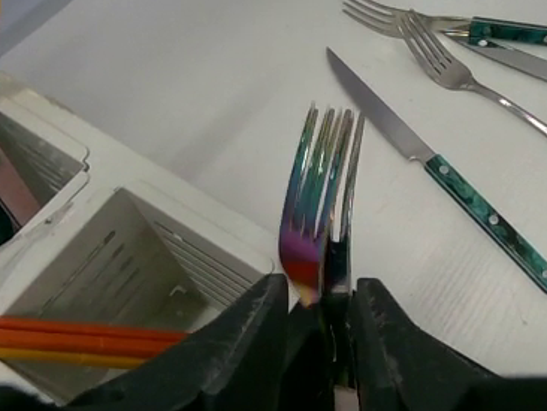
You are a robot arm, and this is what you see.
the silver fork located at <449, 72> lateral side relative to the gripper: right
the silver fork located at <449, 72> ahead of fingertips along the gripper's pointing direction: 268 mm
